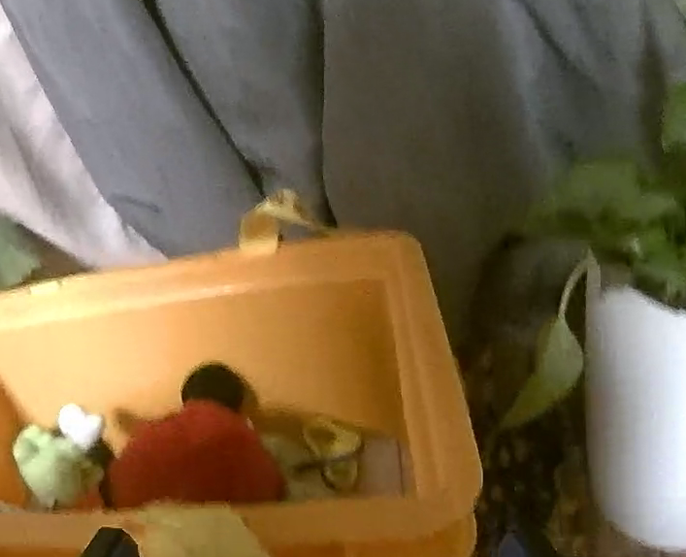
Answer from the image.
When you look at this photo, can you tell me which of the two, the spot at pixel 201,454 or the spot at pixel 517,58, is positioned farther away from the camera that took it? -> the spot at pixel 517,58
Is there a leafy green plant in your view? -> Yes, there is a leafy green plant on the right.
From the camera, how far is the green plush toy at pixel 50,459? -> 32.2 cm
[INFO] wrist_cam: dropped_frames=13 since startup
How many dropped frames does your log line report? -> The log line reports 13 dropped frames since startup.
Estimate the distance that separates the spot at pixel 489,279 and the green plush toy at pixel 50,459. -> 30.7 cm
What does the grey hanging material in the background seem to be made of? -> It seems to be made of fabric.
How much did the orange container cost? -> Can't tell from a photo.
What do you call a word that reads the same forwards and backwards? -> A palindrome.
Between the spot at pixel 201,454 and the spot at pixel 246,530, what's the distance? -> 10.6 cm
